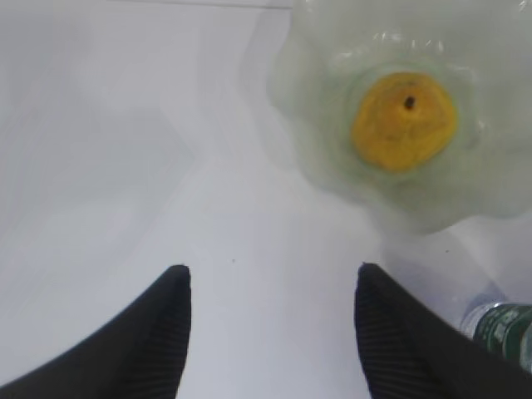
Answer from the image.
1. Identify whether the pear at (403, 120) is left or right of the gripper in the image.
right
2. How far does the plate at (332, 178) sit to either side of the jaws?
4.9cm to the right
3. How far left or right should I steer the arm to line up with the bottle at (503, 328)?
13.9cm to the right
4. How much further along its pointing direction must the tool tip go to reach the level of the pear at (403, 120)?
15.4cm
5. How far is the bottle at (503, 328) in front of your fingers, counting only the gripper's forward direction?
10.3cm
6. In the wrist cam, what up/down offset separates the end effector's pointing axis from the pear at (403, 120)?
2.2cm up
7. Along the direction of approach, how far does the plate at (332, 178) lie ahead of the tips?
21.1cm
